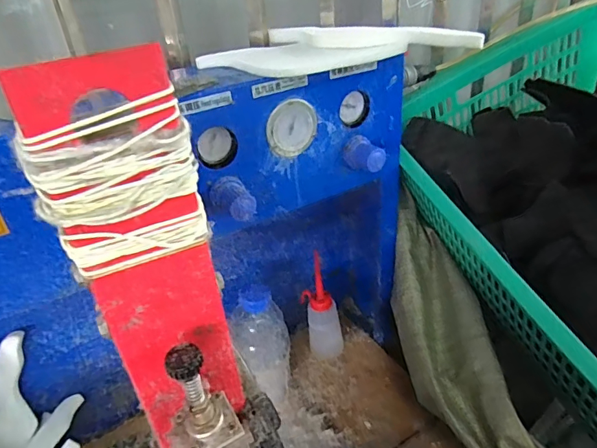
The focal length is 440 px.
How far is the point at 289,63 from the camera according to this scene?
0.440 meters

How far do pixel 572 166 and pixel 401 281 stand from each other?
270mm

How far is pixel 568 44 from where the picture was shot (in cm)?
65.9

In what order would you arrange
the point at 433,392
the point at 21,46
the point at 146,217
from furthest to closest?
the point at 433,392
the point at 21,46
the point at 146,217

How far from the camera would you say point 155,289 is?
0.221 meters

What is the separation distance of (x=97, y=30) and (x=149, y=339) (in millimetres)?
474

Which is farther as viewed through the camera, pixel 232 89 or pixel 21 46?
pixel 232 89

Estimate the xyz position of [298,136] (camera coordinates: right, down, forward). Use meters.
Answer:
(0.000, -0.090, 0.457)

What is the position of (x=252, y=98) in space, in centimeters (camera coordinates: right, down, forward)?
(-4.3, -11.8, 41.4)

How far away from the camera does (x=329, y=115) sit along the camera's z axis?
46.9 centimetres

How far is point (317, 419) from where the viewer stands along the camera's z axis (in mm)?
602

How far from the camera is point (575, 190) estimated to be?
54.2 cm

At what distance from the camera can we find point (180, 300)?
231 millimetres

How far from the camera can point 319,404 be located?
0.622 metres

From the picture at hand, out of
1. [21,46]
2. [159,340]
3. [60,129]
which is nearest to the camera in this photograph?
[60,129]

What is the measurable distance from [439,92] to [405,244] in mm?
227

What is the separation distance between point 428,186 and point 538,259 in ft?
0.509

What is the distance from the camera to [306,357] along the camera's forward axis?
2.248ft

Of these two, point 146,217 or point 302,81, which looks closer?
point 146,217

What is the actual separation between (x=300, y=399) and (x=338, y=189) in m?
0.316

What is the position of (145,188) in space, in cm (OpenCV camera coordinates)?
(-6.6, -1.6, 19.1)

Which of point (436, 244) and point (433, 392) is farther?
point (436, 244)
